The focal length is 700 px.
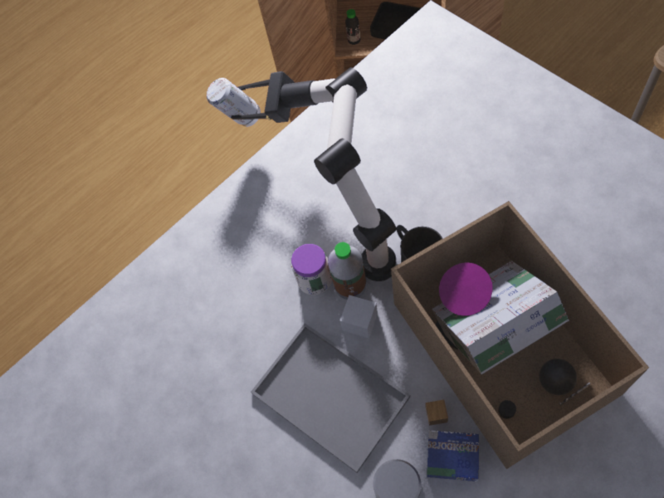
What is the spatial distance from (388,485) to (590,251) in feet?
2.058

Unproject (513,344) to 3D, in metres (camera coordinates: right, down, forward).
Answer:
(0.317, 0.167, 1.219)

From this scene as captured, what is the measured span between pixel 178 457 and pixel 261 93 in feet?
5.818

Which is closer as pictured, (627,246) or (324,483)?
(324,483)

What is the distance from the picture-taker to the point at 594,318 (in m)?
1.217

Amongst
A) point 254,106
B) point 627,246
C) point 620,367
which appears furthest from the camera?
point 254,106

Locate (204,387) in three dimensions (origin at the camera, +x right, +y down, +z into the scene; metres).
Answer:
(-0.254, 0.275, 1.390)

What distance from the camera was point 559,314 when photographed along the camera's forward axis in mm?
1222

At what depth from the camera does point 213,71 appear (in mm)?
2864

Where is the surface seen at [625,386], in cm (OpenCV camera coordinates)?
(49.7, 23.3, 118.3)

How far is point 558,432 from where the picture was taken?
121.7cm

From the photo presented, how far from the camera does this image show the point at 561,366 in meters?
1.262

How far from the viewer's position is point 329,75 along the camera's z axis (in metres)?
2.483

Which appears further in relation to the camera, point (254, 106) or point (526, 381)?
point (254, 106)

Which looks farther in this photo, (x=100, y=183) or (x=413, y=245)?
(x=100, y=183)

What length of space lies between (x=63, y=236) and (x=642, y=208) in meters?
1.990

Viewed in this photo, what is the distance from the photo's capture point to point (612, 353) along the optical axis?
1227 millimetres

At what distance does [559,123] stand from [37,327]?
184.1cm

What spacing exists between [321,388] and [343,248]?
0.917ft

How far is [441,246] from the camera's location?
129.9 cm

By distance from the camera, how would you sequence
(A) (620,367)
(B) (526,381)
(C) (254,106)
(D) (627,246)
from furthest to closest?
(C) (254,106) → (D) (627,246) → (B) (526,381) → (A) (620,367)

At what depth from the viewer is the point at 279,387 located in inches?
53.94

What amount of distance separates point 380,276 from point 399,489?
1.367 feet
